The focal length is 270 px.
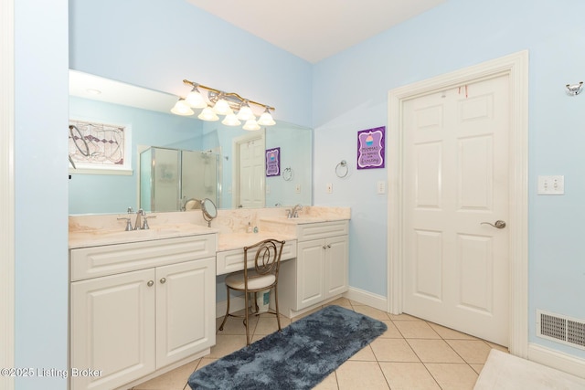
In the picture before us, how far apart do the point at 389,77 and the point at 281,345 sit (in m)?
2.55

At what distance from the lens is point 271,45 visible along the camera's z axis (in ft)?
9.41

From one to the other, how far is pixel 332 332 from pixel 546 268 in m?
1.55

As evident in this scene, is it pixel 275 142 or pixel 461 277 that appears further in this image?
pixel 275 142

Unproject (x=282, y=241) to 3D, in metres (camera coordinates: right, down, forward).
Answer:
(-0.08, 0.37, 2.13)

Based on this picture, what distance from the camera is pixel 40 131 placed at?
1.24 meters

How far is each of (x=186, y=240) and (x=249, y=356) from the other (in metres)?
0.92

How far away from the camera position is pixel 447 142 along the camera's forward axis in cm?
232

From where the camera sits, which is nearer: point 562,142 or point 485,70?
point 562,142

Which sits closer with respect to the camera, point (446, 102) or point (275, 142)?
point (446, 102)

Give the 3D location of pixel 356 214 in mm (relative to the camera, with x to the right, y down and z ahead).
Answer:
(683, 203, 2867)

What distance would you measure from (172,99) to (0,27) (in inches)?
41.9

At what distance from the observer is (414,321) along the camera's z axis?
2.46m

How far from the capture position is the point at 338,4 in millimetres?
2266

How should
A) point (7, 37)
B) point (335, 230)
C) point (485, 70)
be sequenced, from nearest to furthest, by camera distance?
1. point (7, 37)
2. point (485, 70)
3. point (335, 230)

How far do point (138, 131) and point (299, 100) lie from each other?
1801mm

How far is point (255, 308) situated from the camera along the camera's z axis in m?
2.41

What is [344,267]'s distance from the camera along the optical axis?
2881 millimetres

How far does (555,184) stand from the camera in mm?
1748

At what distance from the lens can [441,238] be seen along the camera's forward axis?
2.37m

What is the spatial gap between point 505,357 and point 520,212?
1.00m

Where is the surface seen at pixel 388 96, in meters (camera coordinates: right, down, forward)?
(0.92, -0.95, 2.61)

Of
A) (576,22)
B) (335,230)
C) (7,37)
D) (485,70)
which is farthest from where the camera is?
(335,230)
